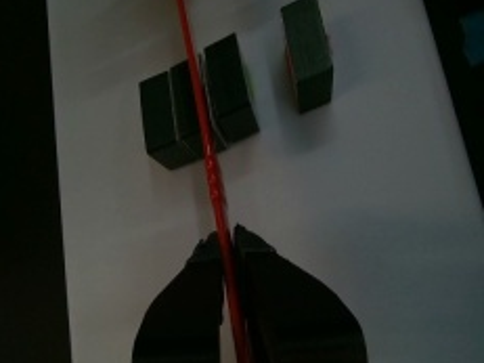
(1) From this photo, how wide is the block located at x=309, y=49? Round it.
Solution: 2 cm, roughly.
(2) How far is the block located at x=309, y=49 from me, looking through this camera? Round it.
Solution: Looks like 18 cm.
